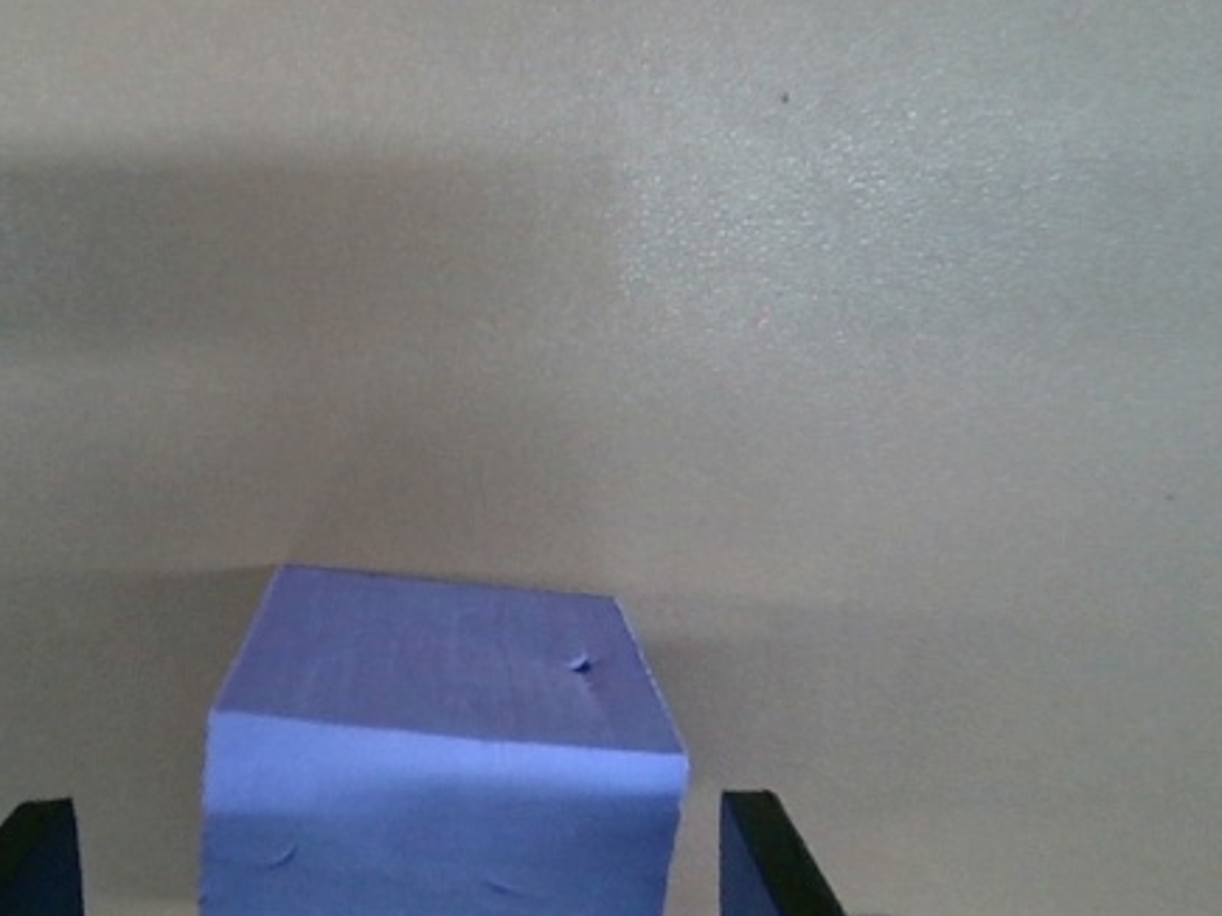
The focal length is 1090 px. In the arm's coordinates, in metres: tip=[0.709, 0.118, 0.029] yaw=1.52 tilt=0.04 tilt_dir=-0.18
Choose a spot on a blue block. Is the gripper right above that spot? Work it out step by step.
Blue block: at (445, 765)
Where the gripper would land: (401, 813)
Offset right in the picture ≈ 0.007 m
Offset up in the picture ≈ 0.019 m
Picture right, in the arm's axes = (cos(yaw), sin(yaw)) = (cos(1.52), sin(1.52)) = (0.051, 0.999)
Picture up, in the arm's axes = (-sin(yaw), cos(yaw)) = (-0.999, 0.051)
Move = offset right · picture right + offset up · picture up = 0.007 · (0.051, 0.999) + 0.019 · (-0.999, 0.051) = (-0.019, 0.008) m
Target = tip + move = (0.709, 0.118) + (-0.019, 0.008) = (0.690, 0.126) m
Length of the move = √((-0.019)² + 0.008²) = 0.021 m
Lined up (within 0.02 m)? 0.021 ≥ 0.02, so no
